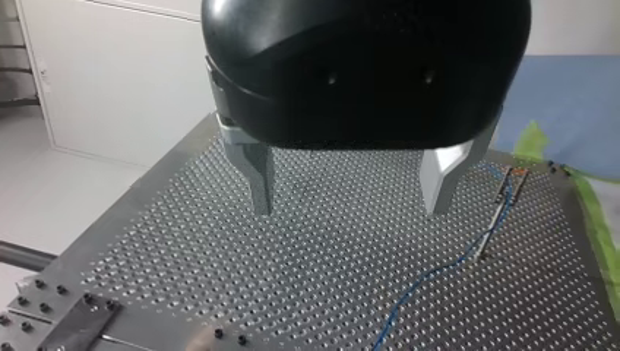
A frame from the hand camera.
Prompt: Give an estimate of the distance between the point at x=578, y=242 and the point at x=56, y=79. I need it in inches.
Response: 74.4 in or so.

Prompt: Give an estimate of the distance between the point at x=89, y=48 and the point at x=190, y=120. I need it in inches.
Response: 17.6 in or so.

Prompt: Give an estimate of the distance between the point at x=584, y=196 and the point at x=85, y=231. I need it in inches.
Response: 36.7 in or so.

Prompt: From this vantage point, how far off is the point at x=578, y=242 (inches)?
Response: It's roughly 31.1 in from the lens.

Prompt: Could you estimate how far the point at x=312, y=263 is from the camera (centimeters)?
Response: The camera is 66.1 cm from the point at x=312, y=263.

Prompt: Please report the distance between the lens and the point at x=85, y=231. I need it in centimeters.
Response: Maybe 65.6 cm.

